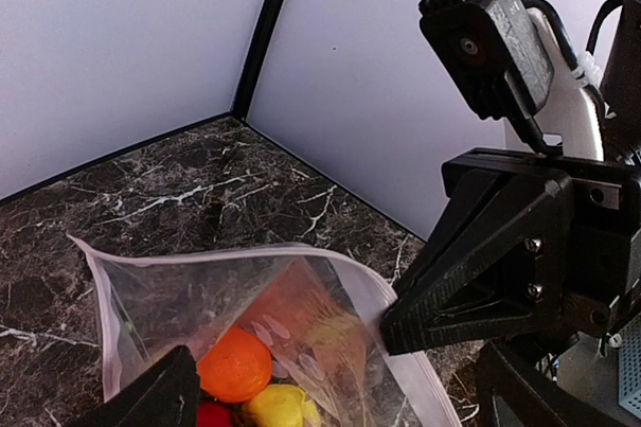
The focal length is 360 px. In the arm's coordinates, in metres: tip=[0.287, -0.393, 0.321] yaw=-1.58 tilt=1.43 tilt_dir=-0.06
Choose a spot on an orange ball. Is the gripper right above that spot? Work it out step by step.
Orange ball: pixel (236, 369)
Where the gripper would land: below the image
Offset right in the image: about -0.014 m
Offset up in the image: about 0.089 m
Image right, in the arm's axes = (cos(yaw), sin(yaw)) = (cos(-1.58), sin(-1.58)) = (-0.009, -1.000)
Image up, in the arm's axes = (-sin(yaw), cos(yaw)) = (1.000, -0.009)
Move = offset right * image right + offset up * image up = -0.014 * (-0.009, -1.000) + 0.089 * (1.000, -0.009) = (0.089, 0.013) m
New position = tip + move = (0.287, -0.393) + (0.089, 0.013) = (0.376, -0.380) m
Distance to move = sqrt(0.089^2 + 0.013^2) = 0.090 m
Lined up (within 0.02 m)? 0.090 >= 0.02, so no
